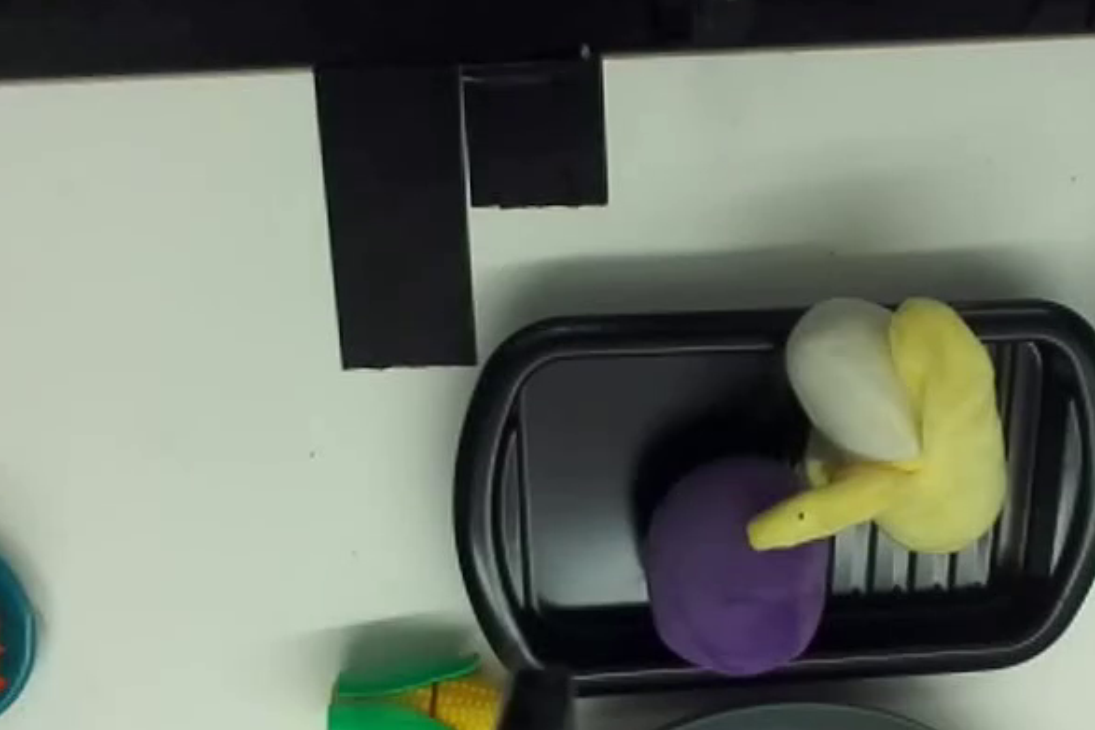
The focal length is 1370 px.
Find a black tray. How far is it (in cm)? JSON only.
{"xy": [622, 398], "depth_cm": 51.5}
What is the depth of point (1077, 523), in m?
0.537
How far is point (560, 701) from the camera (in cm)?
14.8
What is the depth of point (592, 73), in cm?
48.0
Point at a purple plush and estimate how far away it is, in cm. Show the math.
Pixel: (737, 598)
Endpoints: (736, 458), (736, 674)
Size in pixels = 674 - 458 = 216 px
Actual size ≈ 8.0 cm
Distance from the camera = focal length * actual size / size in pixels = 1370 * 8.0 / 216 = 50.7 cm
